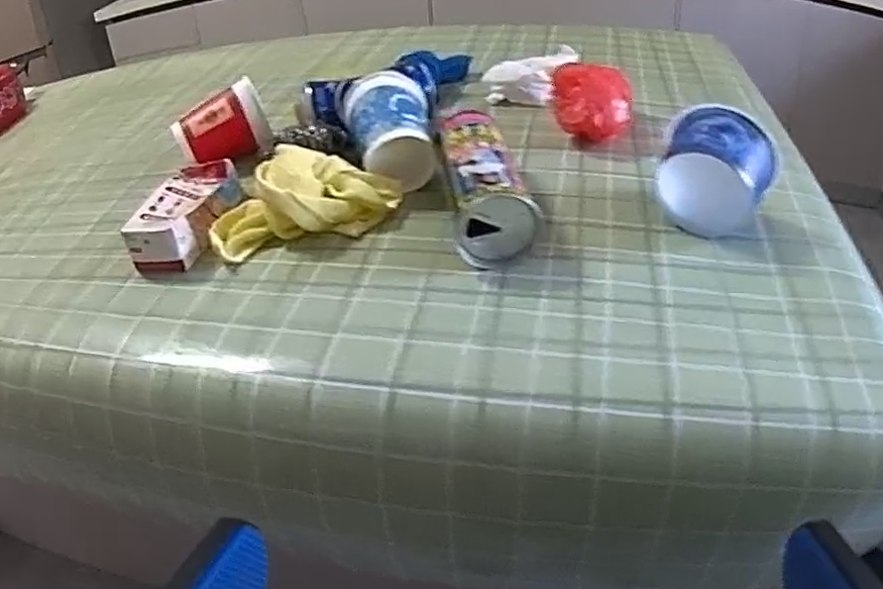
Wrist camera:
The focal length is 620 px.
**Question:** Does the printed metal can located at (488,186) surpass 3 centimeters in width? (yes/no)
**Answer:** Yes.

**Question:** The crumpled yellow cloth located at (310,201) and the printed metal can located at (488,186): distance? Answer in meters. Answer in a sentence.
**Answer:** A straight line from the crumpled yellow cloth located at (310,201) to the printed metal can located at (488,186) would be 0.120 meters long.

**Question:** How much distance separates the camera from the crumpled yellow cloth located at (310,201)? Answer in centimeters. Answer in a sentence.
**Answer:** The estimated depth of the crumpled yellow cloth located at (310,201) from the camera is 37.5 centimeters.

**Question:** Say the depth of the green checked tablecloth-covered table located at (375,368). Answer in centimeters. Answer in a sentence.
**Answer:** Along the camera's viewing axis, the green checked tablecloth-covered table located at (375,368) is 31.1 centimeters out.

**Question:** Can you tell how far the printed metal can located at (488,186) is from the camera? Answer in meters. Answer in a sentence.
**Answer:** The distance between the lens and the printed metal can located at (488,186) is 0.347 meters.

